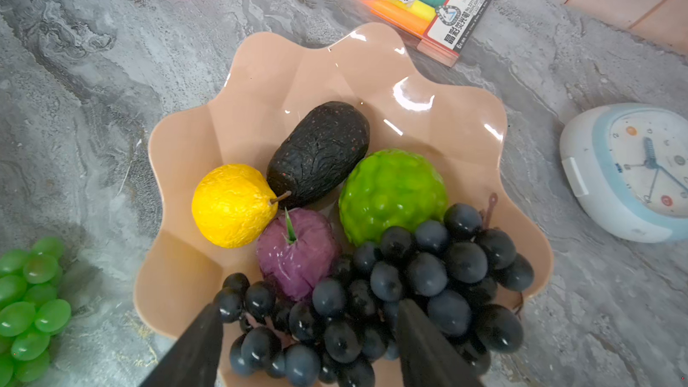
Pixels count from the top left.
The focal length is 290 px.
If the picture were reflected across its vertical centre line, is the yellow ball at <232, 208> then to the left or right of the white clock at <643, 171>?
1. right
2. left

1

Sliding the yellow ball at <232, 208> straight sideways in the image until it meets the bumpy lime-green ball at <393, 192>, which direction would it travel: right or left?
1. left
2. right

2

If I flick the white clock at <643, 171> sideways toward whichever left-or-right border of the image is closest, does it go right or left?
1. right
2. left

1

